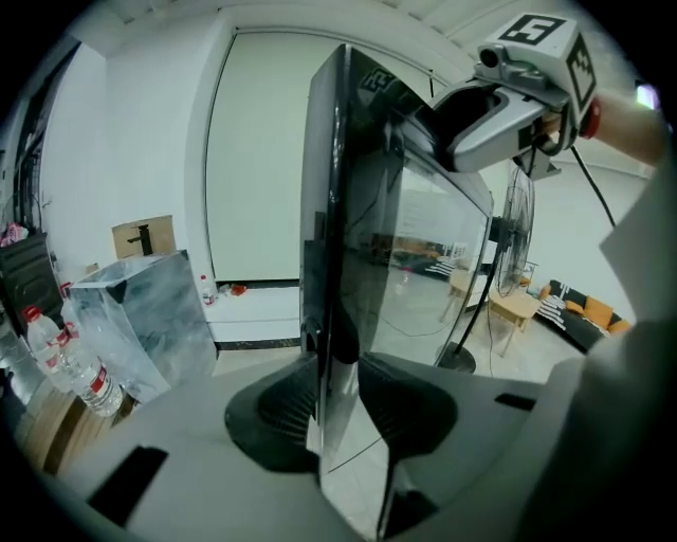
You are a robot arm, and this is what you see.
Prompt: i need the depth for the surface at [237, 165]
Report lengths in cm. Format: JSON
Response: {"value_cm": 81.1}

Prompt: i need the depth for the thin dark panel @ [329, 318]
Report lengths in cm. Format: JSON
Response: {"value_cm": 9.0}

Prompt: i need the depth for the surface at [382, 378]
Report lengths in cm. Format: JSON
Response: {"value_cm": 7.1}

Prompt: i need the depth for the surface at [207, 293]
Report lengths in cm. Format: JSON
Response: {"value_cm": 88.1}

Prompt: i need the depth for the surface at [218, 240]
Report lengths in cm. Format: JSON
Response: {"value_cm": 94.4}

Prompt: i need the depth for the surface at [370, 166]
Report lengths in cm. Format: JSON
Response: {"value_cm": 7.5}

